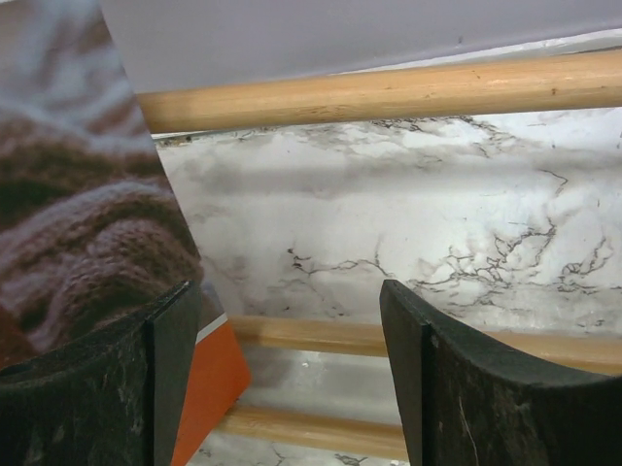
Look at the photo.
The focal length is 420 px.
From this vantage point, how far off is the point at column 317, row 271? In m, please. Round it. 0.25 m
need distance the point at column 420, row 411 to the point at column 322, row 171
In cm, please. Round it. 18 cm
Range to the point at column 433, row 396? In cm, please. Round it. 9 cm
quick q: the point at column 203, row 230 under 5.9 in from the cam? nope
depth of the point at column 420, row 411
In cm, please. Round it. 10 cm
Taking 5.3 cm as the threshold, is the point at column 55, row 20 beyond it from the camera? yep
